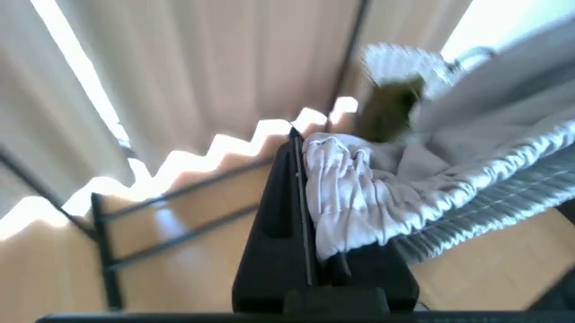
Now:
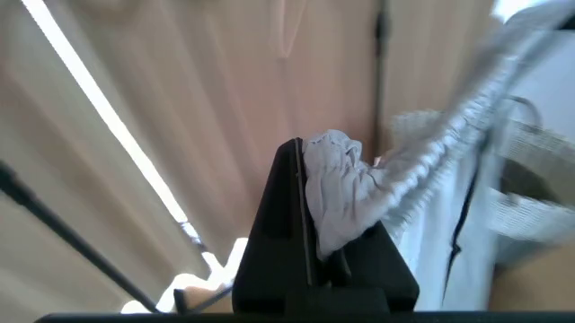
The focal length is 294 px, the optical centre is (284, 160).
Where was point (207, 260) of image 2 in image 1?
[133, 167]
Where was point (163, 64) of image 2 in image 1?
out of view
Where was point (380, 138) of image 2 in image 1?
[347, 74]
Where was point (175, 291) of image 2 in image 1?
[93, 195]
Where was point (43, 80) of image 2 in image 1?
out of view
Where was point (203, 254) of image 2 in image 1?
[130, 160]
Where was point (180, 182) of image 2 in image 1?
[107, 63]
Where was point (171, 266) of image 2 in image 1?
[89, 167]
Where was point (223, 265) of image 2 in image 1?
[152, 174]
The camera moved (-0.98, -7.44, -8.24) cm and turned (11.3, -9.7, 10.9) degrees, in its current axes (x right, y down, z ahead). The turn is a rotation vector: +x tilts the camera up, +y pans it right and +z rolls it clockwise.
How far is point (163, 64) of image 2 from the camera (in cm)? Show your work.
Same point in image 1: out of view, so can't triangulate
Depth ≈ 62.9 cm
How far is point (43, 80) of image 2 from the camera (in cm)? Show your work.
Same point in image 1: out of view, so can't triangulate
Depth ≈ 54.8 cm
